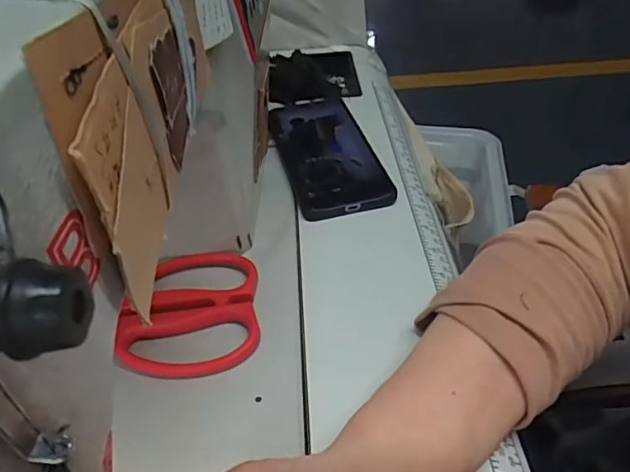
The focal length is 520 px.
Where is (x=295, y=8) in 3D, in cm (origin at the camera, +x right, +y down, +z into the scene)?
(-2.4, -27.1, 62.3)

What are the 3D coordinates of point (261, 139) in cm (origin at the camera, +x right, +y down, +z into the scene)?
(-3.8, -6.7, 36.6)

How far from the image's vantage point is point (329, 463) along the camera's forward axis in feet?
0.72

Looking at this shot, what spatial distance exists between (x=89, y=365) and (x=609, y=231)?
0.890ft

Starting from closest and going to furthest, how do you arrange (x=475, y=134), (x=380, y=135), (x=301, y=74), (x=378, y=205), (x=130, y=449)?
1. (x=130, y=449)
2. (x=378, y=205)
3. (x=380, y=135)
4. (x=301, y=74)
5. (x=475, y=134)

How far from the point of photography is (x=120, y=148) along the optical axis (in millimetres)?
139

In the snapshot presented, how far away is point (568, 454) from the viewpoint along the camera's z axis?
1.310ft

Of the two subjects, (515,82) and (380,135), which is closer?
(380,135)

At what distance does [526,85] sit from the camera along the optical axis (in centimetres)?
224.8

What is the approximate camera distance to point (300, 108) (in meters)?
0.52

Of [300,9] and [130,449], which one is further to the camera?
[300,9]

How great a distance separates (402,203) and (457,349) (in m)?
0.18

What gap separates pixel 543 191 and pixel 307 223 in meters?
0.65

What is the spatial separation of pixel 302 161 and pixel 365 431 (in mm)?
264

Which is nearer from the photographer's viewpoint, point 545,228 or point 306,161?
point 545,228

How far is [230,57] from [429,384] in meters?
0.20

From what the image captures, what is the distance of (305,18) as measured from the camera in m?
0.64

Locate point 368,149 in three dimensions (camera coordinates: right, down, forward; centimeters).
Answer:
(4.7, -7.6, 46.0)

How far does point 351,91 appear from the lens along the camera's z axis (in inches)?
22.25

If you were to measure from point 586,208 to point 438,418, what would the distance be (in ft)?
0.51

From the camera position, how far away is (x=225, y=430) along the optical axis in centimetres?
28.3

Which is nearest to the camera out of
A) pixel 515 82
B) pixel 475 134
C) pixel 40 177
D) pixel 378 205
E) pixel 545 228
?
pixel 40 177

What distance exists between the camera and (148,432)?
27.7 cm
